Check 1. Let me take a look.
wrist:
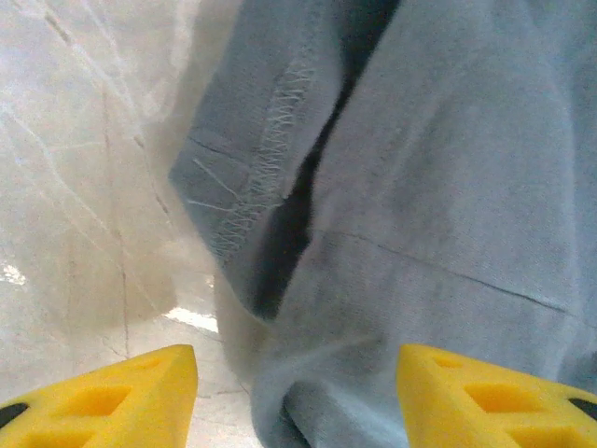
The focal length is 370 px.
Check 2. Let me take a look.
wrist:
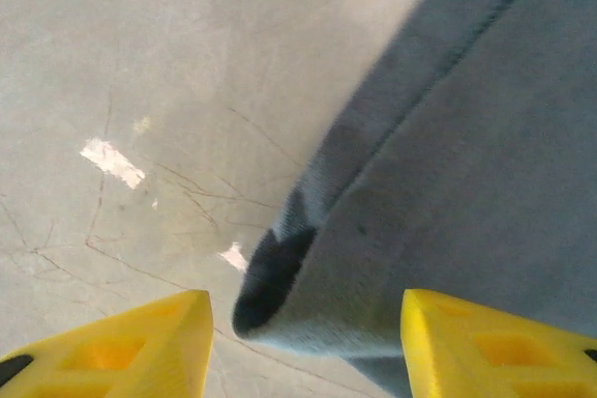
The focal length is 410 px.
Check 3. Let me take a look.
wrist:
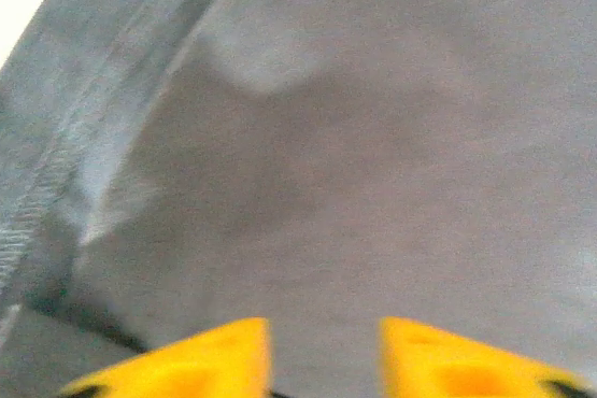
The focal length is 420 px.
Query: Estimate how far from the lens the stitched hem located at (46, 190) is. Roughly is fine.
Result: 98 mm
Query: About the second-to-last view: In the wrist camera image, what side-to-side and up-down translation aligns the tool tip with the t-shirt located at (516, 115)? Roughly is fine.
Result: right 52 mm; up 38 mm
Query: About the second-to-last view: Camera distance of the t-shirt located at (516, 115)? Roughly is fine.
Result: 101 mm
